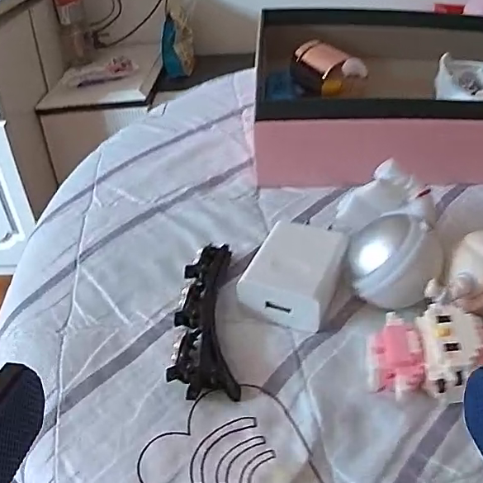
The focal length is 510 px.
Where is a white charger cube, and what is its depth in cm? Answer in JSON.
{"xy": [291, 278], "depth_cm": 22.6}
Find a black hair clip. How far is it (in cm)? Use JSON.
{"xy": [200, 361], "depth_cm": 19.9}
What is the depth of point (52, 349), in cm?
21.8
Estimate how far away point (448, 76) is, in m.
0.339
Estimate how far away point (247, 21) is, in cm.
142.0
